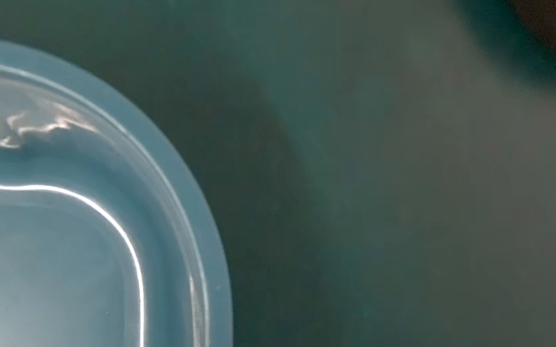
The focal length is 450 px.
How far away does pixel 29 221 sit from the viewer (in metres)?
0.131

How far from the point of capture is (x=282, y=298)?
162 millimetres

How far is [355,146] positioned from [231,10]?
0.066 meters

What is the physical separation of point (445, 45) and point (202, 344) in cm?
15.7

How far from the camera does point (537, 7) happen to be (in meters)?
0.208

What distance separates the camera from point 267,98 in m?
0.173

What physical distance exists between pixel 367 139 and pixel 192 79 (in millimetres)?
70

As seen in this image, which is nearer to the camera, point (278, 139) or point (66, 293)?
point (66, 293)

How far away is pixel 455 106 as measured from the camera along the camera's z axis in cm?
19.9

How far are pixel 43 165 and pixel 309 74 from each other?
0.330ft

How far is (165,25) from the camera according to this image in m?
0.165

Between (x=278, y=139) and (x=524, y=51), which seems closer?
(x=278, y=139)

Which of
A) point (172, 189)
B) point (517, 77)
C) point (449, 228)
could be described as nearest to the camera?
point (172, 189)

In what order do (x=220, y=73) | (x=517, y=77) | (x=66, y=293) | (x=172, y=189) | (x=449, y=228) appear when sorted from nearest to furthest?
1. (x=172, y=189)
2. (x=66, y=293)
3. (x=220, y=73)
4. (x=449, y=228)
5. (x=517, y=77)

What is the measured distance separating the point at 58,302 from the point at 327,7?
0.460 ft

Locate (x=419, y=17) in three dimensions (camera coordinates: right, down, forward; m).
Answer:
(0.052, -0.055, 0.199)

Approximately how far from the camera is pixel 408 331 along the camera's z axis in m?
0.177

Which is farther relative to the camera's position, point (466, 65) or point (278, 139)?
point (466, 65)

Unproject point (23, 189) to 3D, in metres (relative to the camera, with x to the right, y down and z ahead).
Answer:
(-0.081, 0.004, 0.132)

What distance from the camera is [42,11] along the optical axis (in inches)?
5.92

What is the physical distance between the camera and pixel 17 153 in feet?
0.419

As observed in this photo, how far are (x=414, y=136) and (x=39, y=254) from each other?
0.144 metres

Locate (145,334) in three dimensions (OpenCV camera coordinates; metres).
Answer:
(-0.043, 0.049, 0.137)
